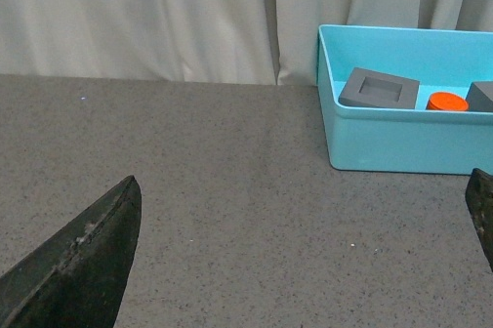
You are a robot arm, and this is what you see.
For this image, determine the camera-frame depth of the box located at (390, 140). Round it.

It's roughly 0.45 m from the lens.

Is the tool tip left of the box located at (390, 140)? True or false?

True.

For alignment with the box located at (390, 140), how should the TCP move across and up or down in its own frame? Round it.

The gripper should go 0.14 m right and 0.18 m down.

